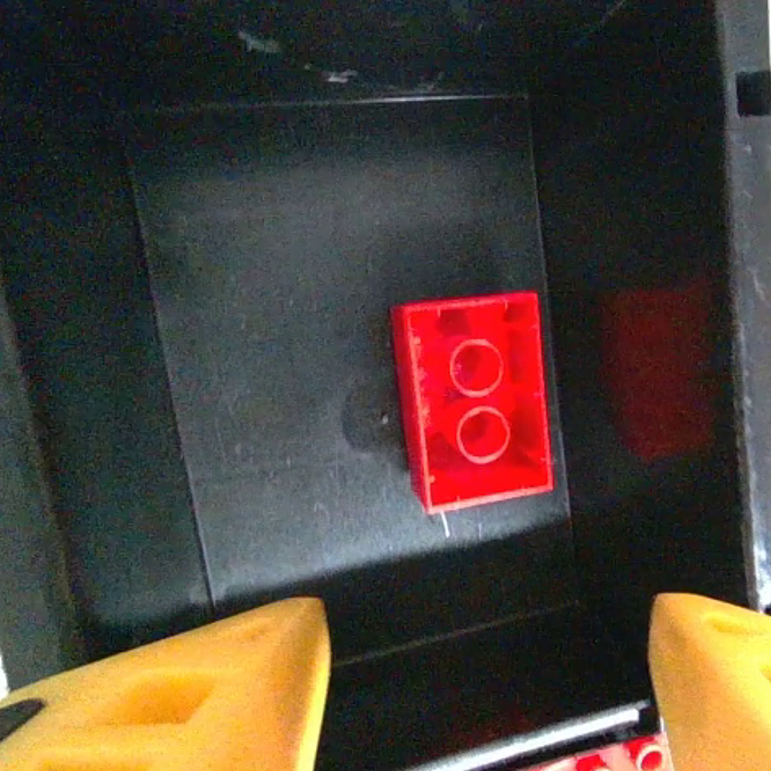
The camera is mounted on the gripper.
Operator: Counting pixel columns from the left edge, does the black container seen at (49, 408) come after the middle column?
Robot: no
Operator: Should a rope on the black container seen at (49, 408) be pulled rightwards to centre it in the frame?
Robot: yes
